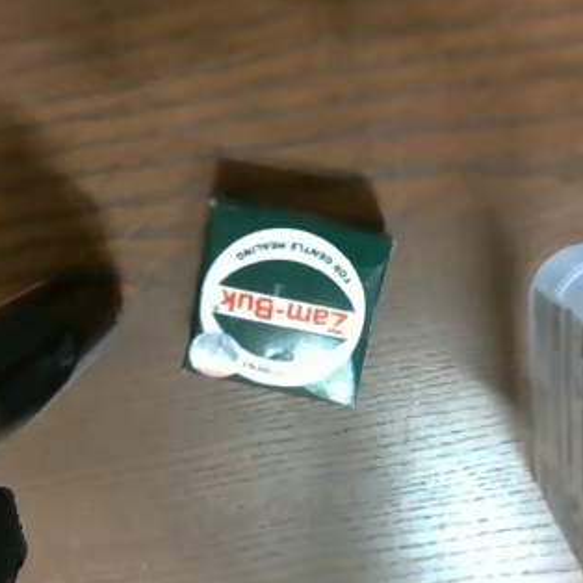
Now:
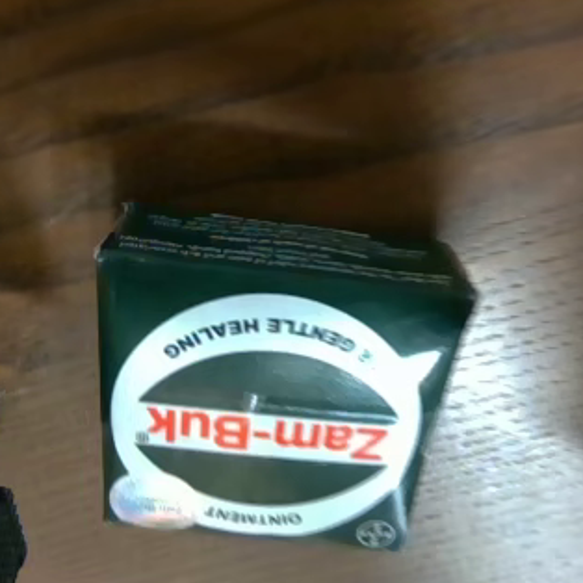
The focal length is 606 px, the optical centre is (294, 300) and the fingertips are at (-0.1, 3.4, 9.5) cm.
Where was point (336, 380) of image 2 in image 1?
[322, 281]
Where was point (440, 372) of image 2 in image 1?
[377, 282]
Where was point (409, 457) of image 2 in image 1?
[359, 336]
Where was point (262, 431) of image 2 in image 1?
[280, 309]
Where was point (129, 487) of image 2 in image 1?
[202, 341]
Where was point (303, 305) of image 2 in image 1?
[309, 236]
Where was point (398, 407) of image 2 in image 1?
[353, 301]
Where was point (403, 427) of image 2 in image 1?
[356, 315]
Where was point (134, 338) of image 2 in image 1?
[222, 247]
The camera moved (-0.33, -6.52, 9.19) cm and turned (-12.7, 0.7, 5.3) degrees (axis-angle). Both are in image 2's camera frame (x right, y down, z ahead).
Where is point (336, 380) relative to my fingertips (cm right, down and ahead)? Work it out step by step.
Match in image 1: (322, 281)
Lens distortion: small
Without the rotation = (322, 281) rotated by (12.7, -0.7, -5.3) degrees = (307, 141)
Disparity in y = 141 - 380 = -239 px
Pixels from centre = 141 - 300 = -159 px
Depth = (focal length × move down - pixels from centre × move ahead) / disparity = (606 × (-6.52) - (-159) × 9.19) / (-239) = (-3951.12 - (-1461.21)) / (-239) = -2489.91 / (-239) = 10.4 cm
Right of the camera = (x - centre x) × depth / focal length = (336 - 294) × 10.4 / 606 = 0.7 cm
Down from the camera = (y - centre y) × depth / focal length = (380 - 300) × 10.4 / 606 = 1.4 cm
Offset = (right, down, depth) - fingertips = (0.7, 1.4, 10.4) - (-0.1, 3.4, 9.5) = (0.8, -2.0, 0.9) cm
Would closing now pinch that exact spot? no
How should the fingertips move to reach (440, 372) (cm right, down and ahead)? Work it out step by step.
Match in image 1: (377, 282)
Lens distortion: small
Without the rotation = (377, 282) rotated by (12.7, -0.7, -5.3) degrees = (364, 137)
Disparity in y = 137 - 372 = -235 px
Pixels from centre = 137 - 300 = -163 px
Depth = (focal length × move down - pixels from centre × move ahead) / disparity = (606 × (-6.52) - (-163) × 9.19) / (-235) = (-3951.12 - (-1497.97)) / (-235) = -2453.15 / (-235) = 10.4 cm
Right of the camera = (x - centre x) × depth / focal length = (440 - 294) × 10.4 / 606 = 2.5 cm
Down from the camera = (y - centre y) × depth / focal length = (372 - 300) × 10.4 / 606 = 1.2 cm
Offset = (right, down, depth) - fingertips = (2.5, 1.2, 10.4) - (-0.1, 3.4, 9.5) = (2.6, -2.2, 0.9) cm
Would closing now pinch that exact spot? no
